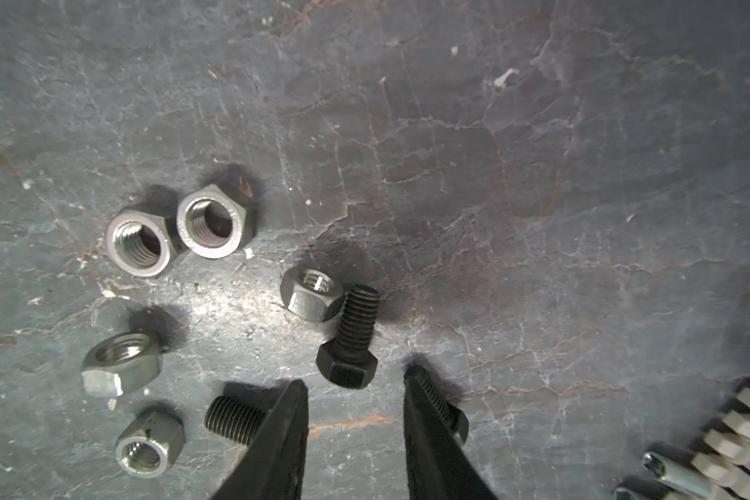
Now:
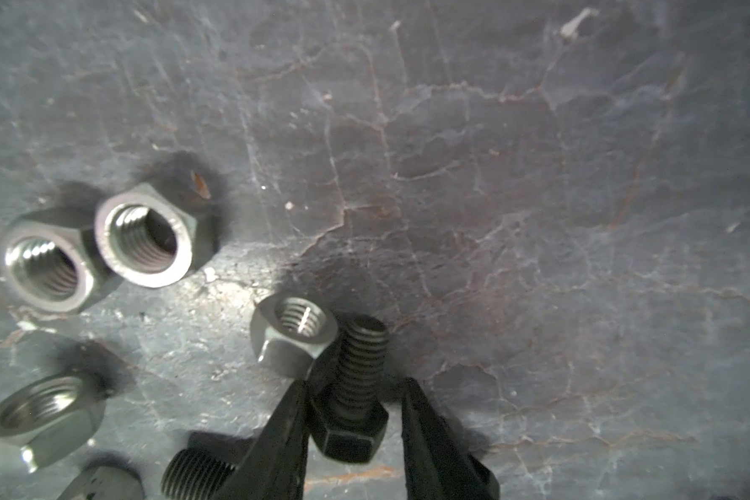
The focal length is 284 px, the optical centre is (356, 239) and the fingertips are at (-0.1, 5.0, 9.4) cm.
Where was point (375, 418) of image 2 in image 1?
[369, 358]
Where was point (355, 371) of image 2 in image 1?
[355, 321]
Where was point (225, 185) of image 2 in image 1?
[263, 187]
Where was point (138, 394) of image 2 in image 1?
[187, 350]
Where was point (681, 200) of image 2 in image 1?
[590, 197]
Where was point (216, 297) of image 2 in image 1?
[252, 271]
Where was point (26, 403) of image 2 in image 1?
[111, 349]
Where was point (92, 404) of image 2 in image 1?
[157, 354]
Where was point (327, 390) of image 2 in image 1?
[333, 339]
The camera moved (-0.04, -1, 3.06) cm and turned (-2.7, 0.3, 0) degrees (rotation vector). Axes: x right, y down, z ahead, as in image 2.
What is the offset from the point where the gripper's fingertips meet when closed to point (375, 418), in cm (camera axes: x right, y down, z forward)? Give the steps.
In image 1: (369, 358)
Lens distortion: small
Corrected for the turn = (369, 358) rotated by (2.7, -0.3, 0) degrees = (367, 343)
Shift in y = 343 − 418 = -75 px
Pixels from centre = 343 − 239 = 104 px
Depth = (focal length × move down − pixels from centre × move ahead) / shift = (284 × (-1) − 104 × 3.06) / (-75) = (-284 − 318.24) / (-75) = -602.24 / (-75) = 8.0 cm
Right of the camera ≈ 0.6 cm
Down from the camera ≈ 4.8 cm
From the fingertips = (right, down, depth) − fingertips = (0.6, 4.8, 8.0) − (-0.1, 5.0, 9.4) = (0.7, -0.2, -1.4) cm
Between the fingers? yes
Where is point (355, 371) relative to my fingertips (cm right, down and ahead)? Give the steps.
In image 1: (355, 321)
Lens distortion: small
Corrected for the turn = (355, 321) rotated by (2.7, -0.3, 0) degrees = (354, 307)
Shift in y = 307 − 371 = -64 px
Pixels from centre = 307 − 239 = 68 px
Depth = (focal length × move down − pixels from centre × move ahead) / shift = (284 × (-1) − 68 × 3.06) / (-64) = (-284 − 208.08) / (-64) = -492.08 / (-64) = 7.7 cm
Right of the camera ≈ 0.0 cm
Down from the camera ≈ 3.4 cm
From the fingertips = (right, down, depth) − fingertips = (0.0, 3.4, 7.7) − (-0.1, 5.0, 9.4) = (0.1, -1.6, -1.7) cm
Between the fingers? no
